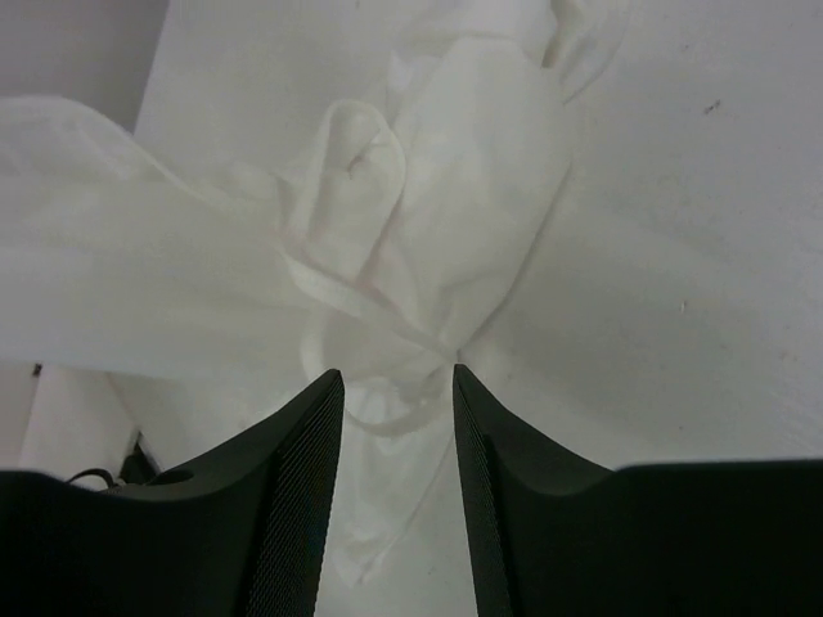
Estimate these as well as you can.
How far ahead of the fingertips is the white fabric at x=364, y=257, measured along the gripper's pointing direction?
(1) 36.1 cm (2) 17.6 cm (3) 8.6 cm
3
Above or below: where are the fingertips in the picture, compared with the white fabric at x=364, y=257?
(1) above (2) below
2
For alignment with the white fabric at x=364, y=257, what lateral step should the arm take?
1.7 cm to the left.
